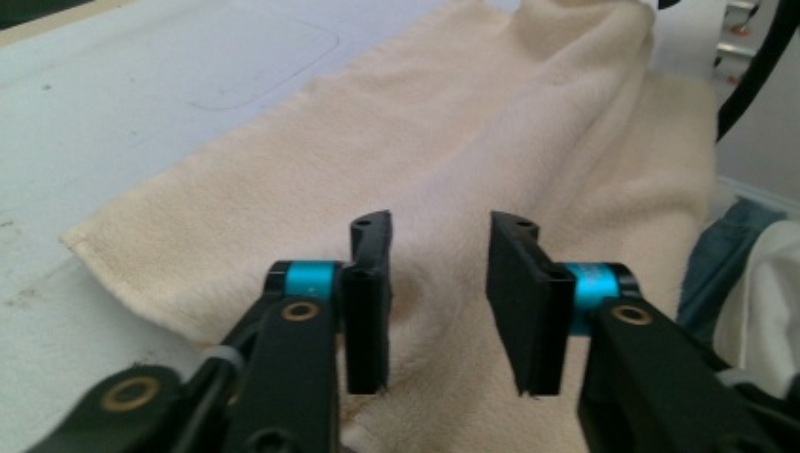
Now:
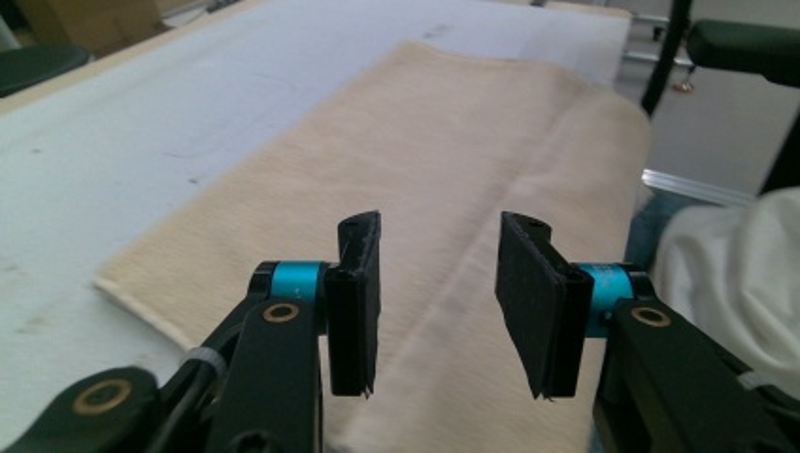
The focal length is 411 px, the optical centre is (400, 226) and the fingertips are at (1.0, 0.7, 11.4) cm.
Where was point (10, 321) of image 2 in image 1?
[1, 290]
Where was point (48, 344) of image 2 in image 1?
[39, 323]
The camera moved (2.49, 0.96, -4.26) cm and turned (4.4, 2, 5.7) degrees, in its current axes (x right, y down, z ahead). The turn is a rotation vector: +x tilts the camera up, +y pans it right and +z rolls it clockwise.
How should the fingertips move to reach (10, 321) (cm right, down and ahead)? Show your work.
In image 1: (1, 290)
Lens distortion: small
With the camera's turn undone = (1, 290) rotated by (-4.4, -2, -5.7) degrees = (-26, 368)
Parallax in y = 368 - 321 = 47 px
Pixels from centre = 368 - 226 = 142 px
Depth = (focal length · move down - pixels from centre · move ahead) / parallax = (411 · 0.96 - 142 · (-4.26)) / 47 = (394.56 - (-604.92)) / 47 = 999.48 / 47 = 21.3 cm
Right of the camera ≈ -20.4 cm
Down from the camera ≈ 5.0 cm
Offset = (right, down, depth) - fingertips = (-20.4, 5.0, 21.3) - (1.0, 0.7, 11.4) = (-21.4, 4.3, 9.9) cm
If I closed now, would that point be between the fingertips? no
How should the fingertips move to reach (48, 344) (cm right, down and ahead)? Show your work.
In image 1: (39, 323)
Lens distortion: small
With the camera's turn undone = (39, 323) rotated by (-4.4, -2, -5.7) degrees = (17, 399)
Parallax in y = 399 - 344 = 55 px
Pixels from centre = 399 - 226 = 173 px
Depth = (focal length · move down - pixels from centre · move ahead) / parallax = (411 · 0.96 - 173 · (-4.26)) / 55 = (394.56 - (-736.98)) / 55 = 1131.54 / 55 = 20.6 cm
Right of the camera ≈ -17.9 cm
Down from the camera ≈ 5.9 cm
Offset = (right, down, depth) - fingertips = (-17.9, 5.9, 20.6) - (1.0, 0.7, 11.4) = (-18.9, 5.2, 9.2) cm
If I closed now, would that point be between the fingertips? no
